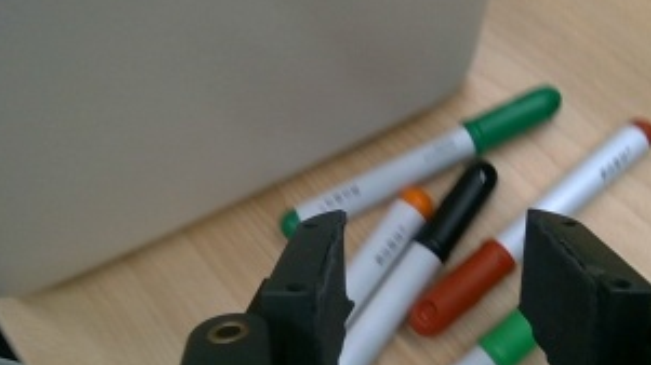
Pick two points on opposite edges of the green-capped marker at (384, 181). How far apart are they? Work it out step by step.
Actual size ≈ 13.2 cm
Edge pixels: (285, 231), (559, 94)
Apparent size = √((559 - 285)² + (231 - 94)²) = 306 px
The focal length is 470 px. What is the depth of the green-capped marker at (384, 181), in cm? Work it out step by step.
Distance from the camera = focal length · actual size / apparent size = 470 · 13.2 / 306 = 20.3 cm
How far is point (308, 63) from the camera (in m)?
0.140
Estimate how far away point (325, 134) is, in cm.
18.5
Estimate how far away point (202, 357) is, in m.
0.064
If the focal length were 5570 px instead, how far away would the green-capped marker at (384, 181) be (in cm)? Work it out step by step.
Distance from the camera = focal length · actual size / apparent size = 5570 · 13.2 / 306 = 240.3 cm
